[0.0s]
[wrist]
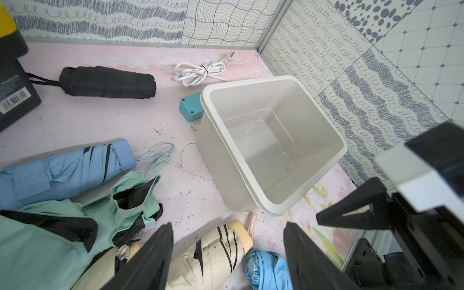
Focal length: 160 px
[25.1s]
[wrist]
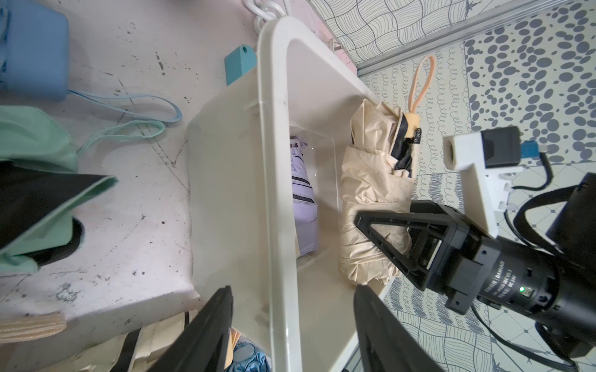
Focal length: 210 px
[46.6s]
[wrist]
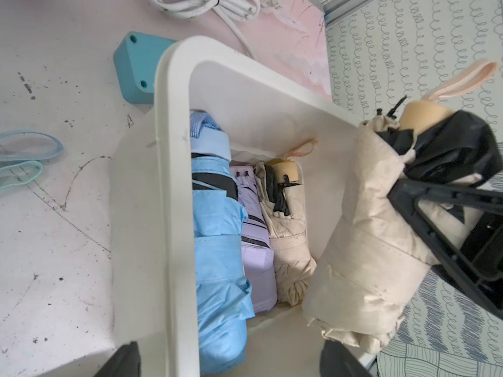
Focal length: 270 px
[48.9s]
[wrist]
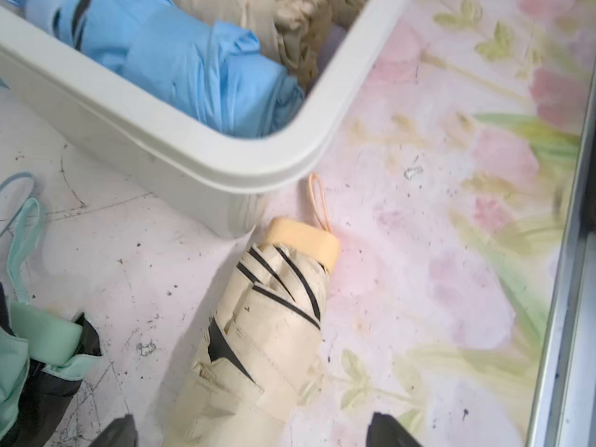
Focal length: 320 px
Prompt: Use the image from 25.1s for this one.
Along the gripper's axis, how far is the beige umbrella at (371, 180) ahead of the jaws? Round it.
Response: Around 0.13 m.

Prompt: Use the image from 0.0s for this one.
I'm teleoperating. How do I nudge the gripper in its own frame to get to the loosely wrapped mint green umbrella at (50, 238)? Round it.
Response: Left 0.18 m, then down 0.07 m, then forward 0.04 m.

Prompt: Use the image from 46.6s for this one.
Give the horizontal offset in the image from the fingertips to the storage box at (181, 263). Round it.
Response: Left 0.02 m.

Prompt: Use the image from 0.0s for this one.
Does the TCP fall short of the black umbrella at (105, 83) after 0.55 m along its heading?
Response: No.

